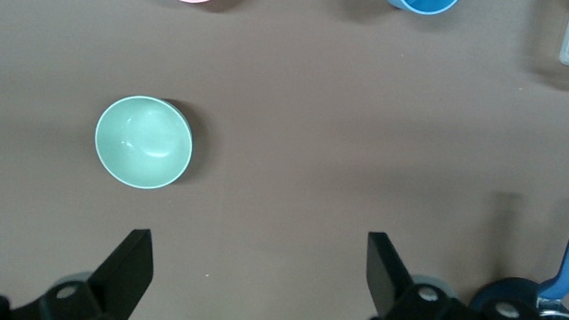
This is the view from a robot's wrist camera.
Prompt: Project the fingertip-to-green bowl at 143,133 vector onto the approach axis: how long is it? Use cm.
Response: It's 39.3 cm.

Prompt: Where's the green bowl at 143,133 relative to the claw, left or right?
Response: Easy: left.

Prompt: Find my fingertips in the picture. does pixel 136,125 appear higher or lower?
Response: Pixel 136,125 is higher in the picture.

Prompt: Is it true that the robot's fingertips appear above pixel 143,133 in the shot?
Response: No.

